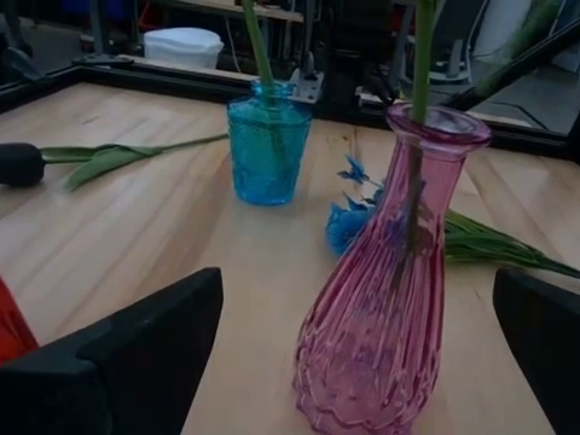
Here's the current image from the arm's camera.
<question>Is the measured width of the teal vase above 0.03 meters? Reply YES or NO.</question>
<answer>YES</answer>
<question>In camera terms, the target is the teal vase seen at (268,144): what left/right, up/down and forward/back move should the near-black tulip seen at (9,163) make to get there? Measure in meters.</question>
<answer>0.195 meters to the right, then 0.018 meters up, then 0.019 meters forward</answer>
